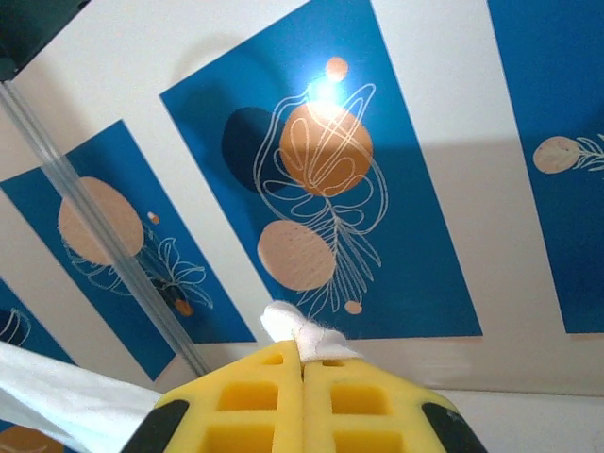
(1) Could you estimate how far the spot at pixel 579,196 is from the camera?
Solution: The camera is 0.487 meters from the spot at pixel 579,196.
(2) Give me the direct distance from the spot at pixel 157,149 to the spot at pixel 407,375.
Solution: Around 0.705 meters.
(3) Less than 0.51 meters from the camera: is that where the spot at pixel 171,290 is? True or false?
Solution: False
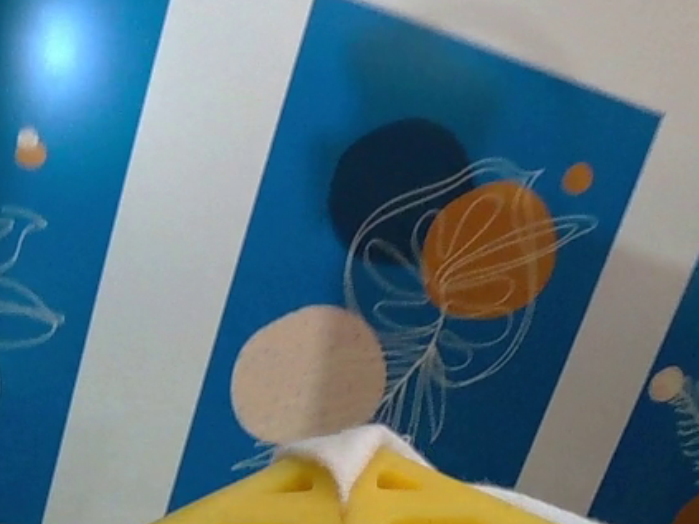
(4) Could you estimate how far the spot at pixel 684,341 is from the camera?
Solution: The camera is 0.825 meters from the spot at pixel 684,341.
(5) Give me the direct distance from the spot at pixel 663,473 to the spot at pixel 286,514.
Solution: Around 0.952 meters.
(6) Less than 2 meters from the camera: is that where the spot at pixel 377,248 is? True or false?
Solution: True
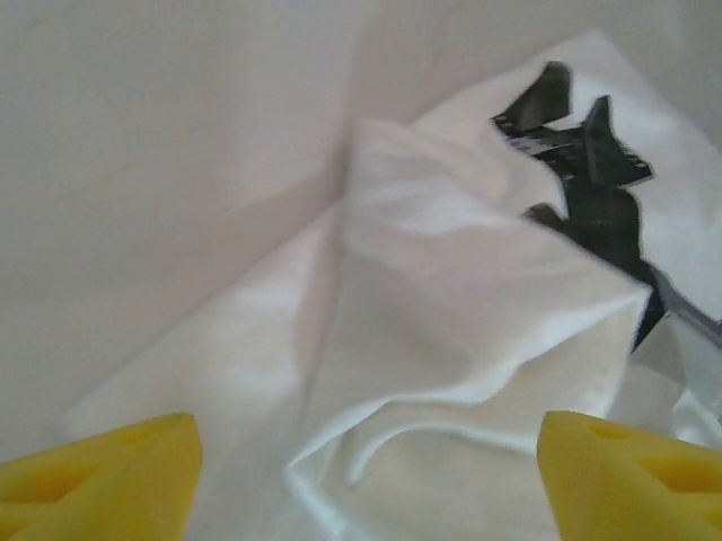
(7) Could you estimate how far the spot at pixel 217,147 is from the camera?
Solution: The camera is 0.184 meters from the spot at pixel 217,147.
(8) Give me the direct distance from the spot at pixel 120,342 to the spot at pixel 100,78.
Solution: Around 0.108 meters.
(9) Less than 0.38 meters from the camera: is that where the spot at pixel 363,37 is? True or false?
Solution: True
